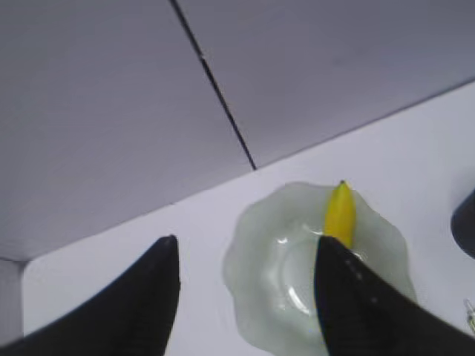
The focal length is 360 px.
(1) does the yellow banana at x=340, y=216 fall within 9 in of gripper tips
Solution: no
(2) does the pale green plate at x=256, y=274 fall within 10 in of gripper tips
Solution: no
